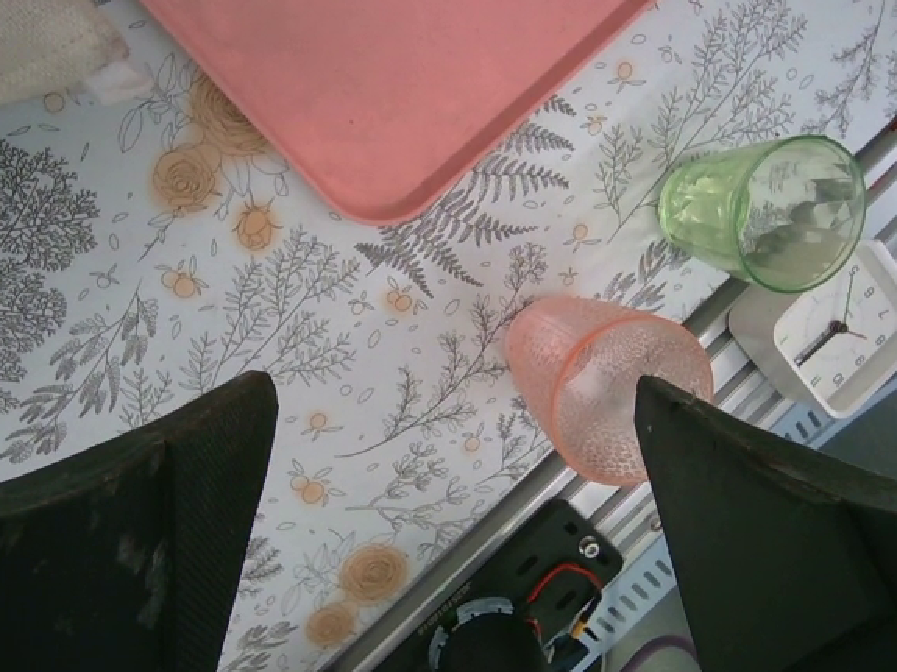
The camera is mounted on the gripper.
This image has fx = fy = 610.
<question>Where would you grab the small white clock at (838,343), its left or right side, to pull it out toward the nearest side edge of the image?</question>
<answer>right</answer>
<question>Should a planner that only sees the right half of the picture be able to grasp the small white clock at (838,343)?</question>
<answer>yes</answer>
